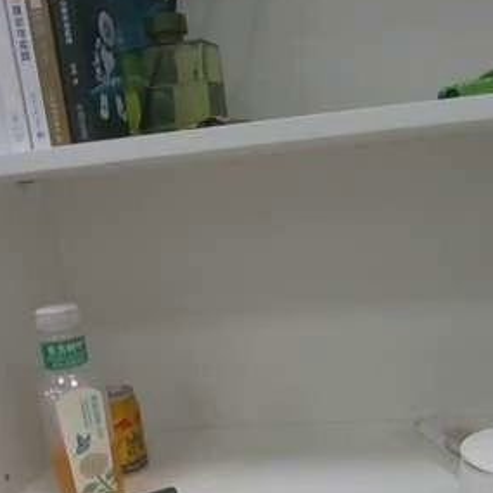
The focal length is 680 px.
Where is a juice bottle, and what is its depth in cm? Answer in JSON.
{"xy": [75, 403], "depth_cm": 64.0}
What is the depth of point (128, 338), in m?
0.858
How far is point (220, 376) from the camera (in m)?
0.851
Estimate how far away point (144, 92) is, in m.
0.657
